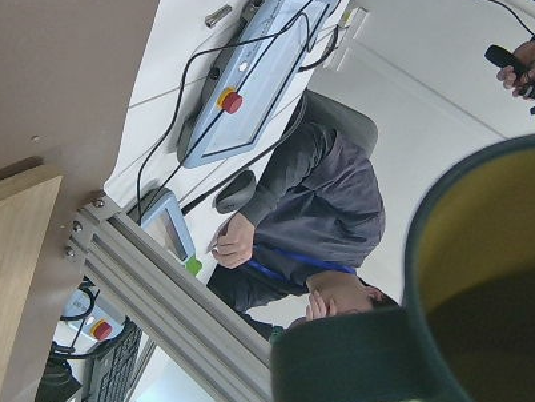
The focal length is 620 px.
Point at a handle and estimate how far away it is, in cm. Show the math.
Position in the image: (350, 360)
Edge pixels: (272, 386), (418, 345)
Size in the image = √((418 - 272)² + (386 - 345)²) = 152 px
Actual size ≈ 3.0 cm
Distance from the camera = focal length · actual size / size in the image = 620 · 3.0 / 152 = 12.2 cm
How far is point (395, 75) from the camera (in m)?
2.378
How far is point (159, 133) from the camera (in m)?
0.802
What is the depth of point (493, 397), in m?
0.170
